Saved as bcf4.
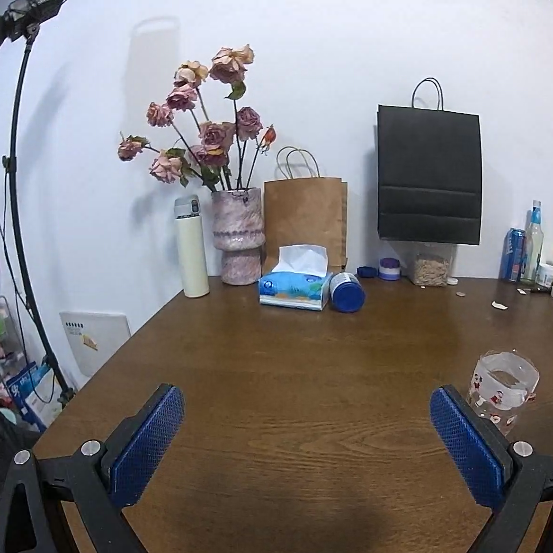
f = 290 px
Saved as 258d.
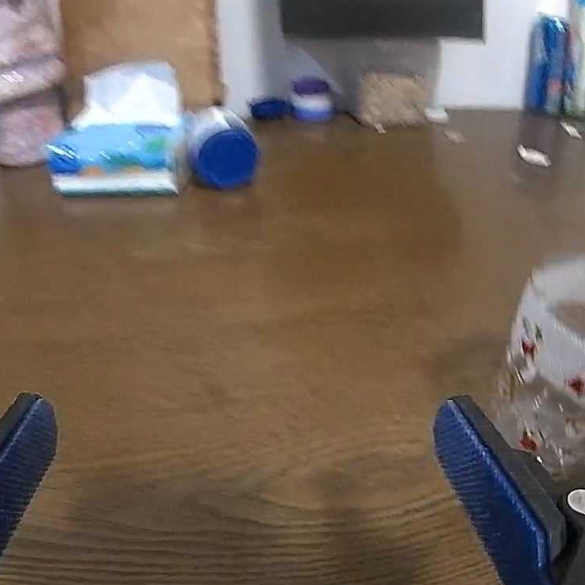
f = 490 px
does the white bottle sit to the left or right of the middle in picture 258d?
Right

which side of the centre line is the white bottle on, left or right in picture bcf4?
Left

